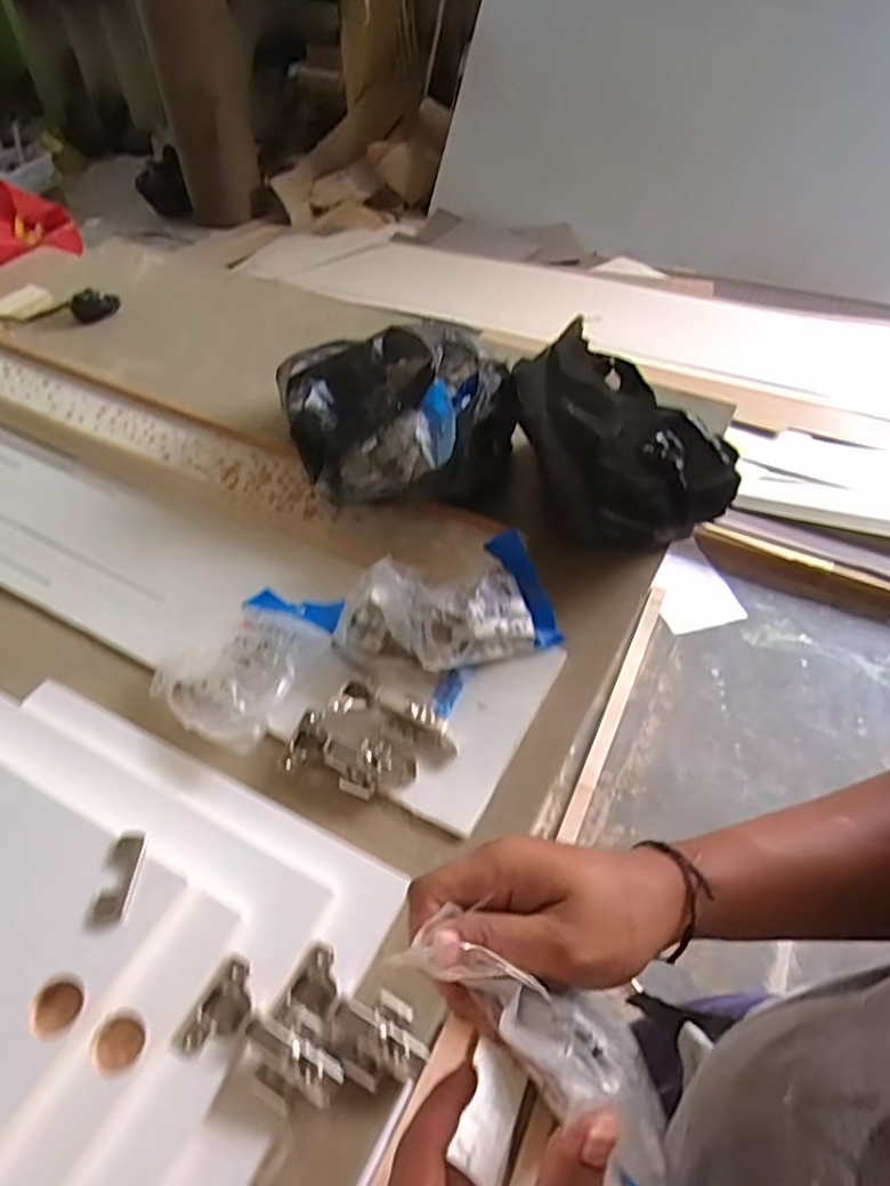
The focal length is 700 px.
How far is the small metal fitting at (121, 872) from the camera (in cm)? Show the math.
Edge pixels: (135, 831), (101, 931)
Physical size ≈ 7.6 cm
Apparent size = sqrt((135 - 101)^2 + (931 - 831)^2) = 106 px
Distance = focal length * physical size / apparent size = 700 * 7.6 / 106 = 50.2 cm
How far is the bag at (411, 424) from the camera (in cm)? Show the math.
Edge pixels: (281, 410), (517, 410)
Physical size ≈ 28.9 cm
Apparent size = 517 - 281 = 236 px
Distance = focal length * physical size / apparent size = 700 * 28.9 / 236 = 85.7 cm
